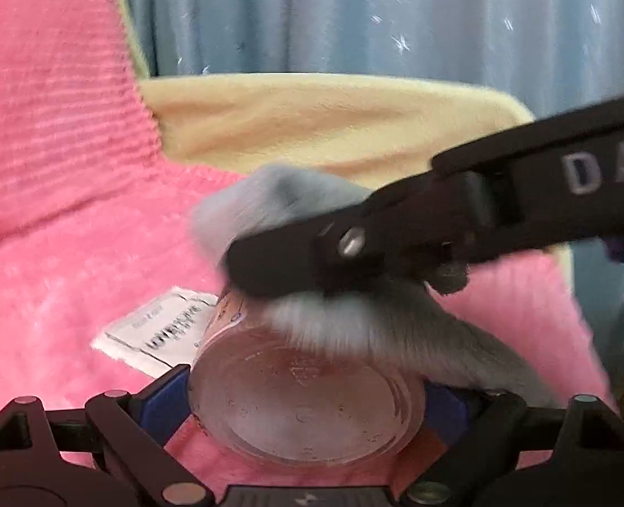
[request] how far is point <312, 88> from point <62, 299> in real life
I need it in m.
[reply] Approximately 0.468 m.
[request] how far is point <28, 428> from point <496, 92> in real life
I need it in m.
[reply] Approximately 0.652 m.
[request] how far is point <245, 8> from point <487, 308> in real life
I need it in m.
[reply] Approximately 0.743 m.
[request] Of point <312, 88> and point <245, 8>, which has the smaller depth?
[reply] The closer one is point <312, 88>.
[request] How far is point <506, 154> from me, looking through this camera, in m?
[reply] Estimated at 0.076 m.
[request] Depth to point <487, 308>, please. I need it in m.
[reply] 0.338 m from the camera.
